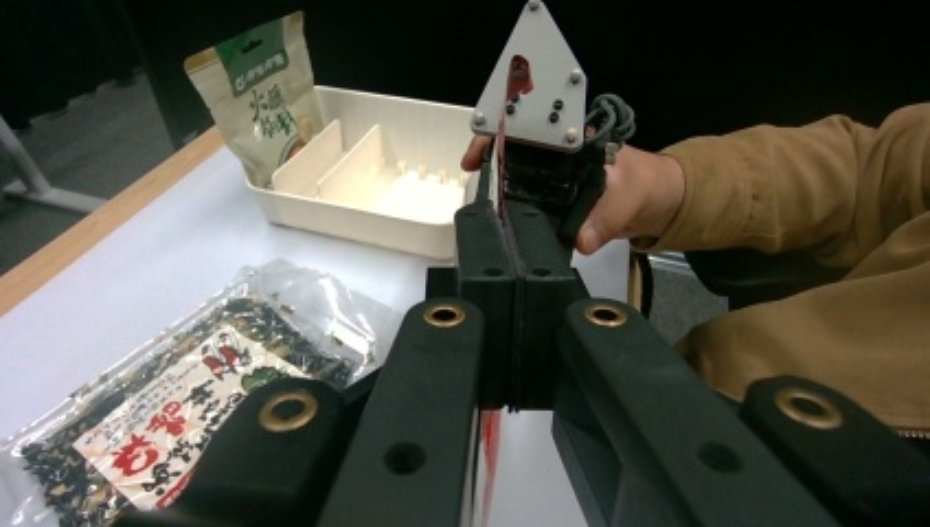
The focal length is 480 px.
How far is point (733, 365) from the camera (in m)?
0.363
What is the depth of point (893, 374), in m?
0.280
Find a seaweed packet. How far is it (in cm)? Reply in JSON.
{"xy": [251, 73], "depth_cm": 42.8}
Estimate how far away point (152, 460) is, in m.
0.295
